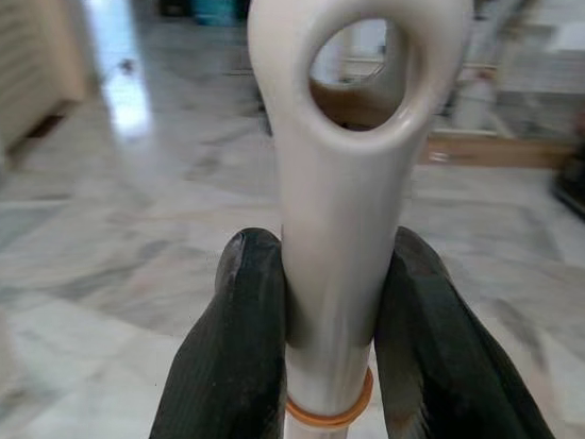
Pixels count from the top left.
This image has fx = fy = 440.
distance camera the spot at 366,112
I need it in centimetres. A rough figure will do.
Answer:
6
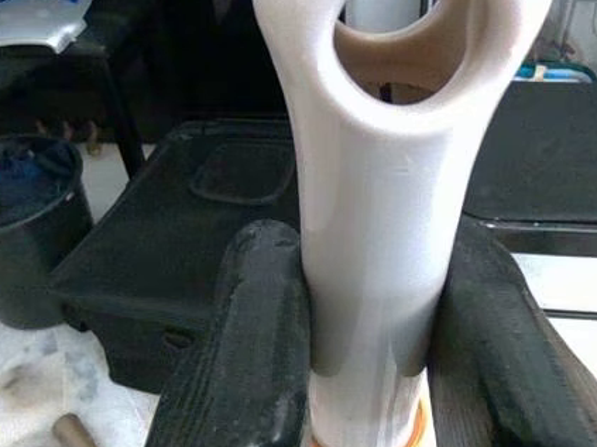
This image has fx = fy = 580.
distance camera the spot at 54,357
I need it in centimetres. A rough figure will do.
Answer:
101
